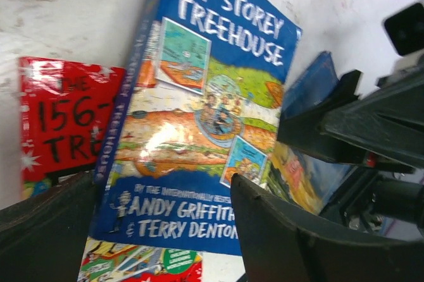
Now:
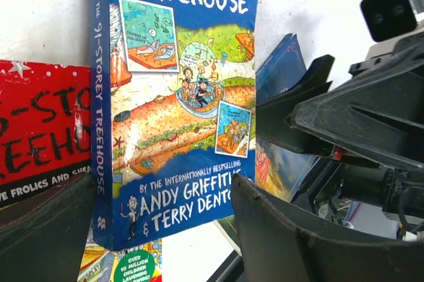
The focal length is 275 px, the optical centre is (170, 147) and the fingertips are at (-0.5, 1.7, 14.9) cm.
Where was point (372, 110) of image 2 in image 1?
[397, 117]
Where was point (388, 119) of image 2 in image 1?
[413, 124]
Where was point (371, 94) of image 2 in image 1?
[395, 102]
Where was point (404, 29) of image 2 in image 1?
out of view
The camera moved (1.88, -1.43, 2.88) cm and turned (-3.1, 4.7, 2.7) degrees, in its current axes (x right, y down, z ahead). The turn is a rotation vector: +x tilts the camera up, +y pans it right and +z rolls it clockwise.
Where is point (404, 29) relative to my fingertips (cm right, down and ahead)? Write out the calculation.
Match in image 1: out of view, so can't triangulate
Estimated depth: about 22.7 cm
Right of the camera: about 19.6 cm
Down from the camera: about -9.9 cm
Offset = (right, down, depth) - fingertips = (19.6, -9.9, 22.7) - (-0.5, 1.7, 14.9) = (20.1, -11.6, 7.8) cm
Between the fingers? no
